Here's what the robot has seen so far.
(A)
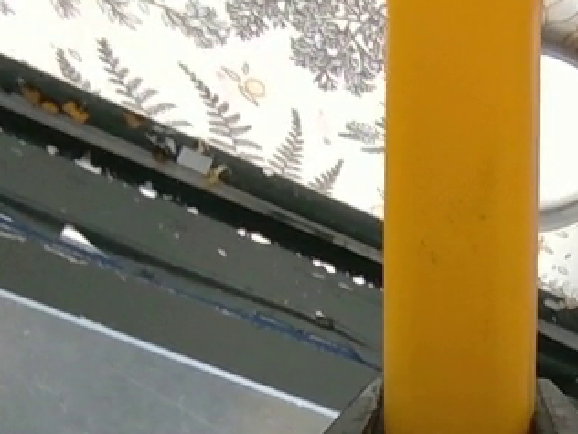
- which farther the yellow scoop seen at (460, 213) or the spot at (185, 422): The spot at (185, 422)
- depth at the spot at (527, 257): 10.4 cm
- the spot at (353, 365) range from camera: 42.0 cm
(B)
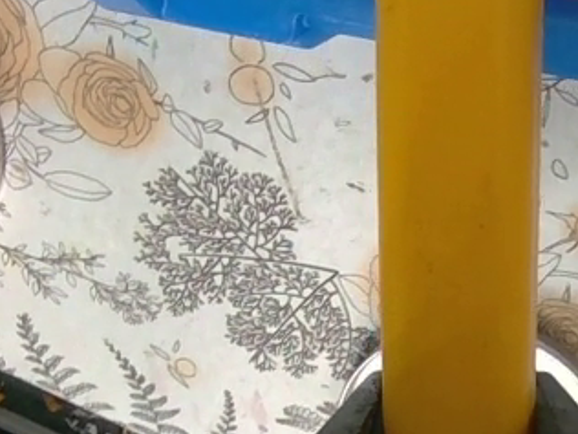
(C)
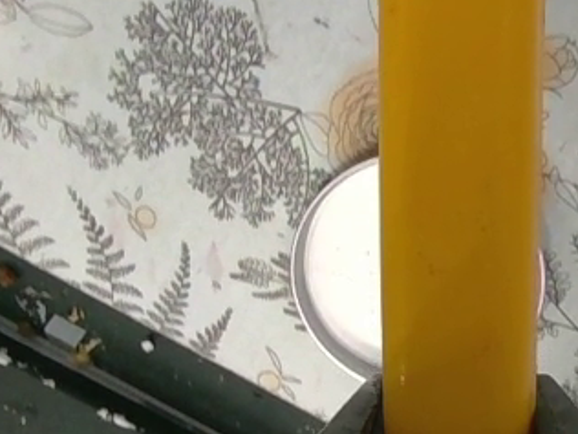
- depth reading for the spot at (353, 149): 26.8 cm
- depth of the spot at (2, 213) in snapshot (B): 27.0 cm
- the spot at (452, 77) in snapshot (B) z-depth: 10.1 cm
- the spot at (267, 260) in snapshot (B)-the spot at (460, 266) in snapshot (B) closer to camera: The spot at (460, 266) in snapshot (B)
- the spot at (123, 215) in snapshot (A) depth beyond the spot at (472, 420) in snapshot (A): 27.9 cm
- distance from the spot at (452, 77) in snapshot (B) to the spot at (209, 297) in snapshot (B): 17.1 cm
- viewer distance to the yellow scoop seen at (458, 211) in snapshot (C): 10.3 cm
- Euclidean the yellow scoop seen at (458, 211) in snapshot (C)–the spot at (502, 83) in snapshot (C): 1.7 cm
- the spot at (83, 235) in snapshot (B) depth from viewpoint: 26.5 cm
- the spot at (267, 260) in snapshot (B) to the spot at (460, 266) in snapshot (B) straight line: 14.7 cm
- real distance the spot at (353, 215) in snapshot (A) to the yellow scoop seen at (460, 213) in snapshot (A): 26.1 cm
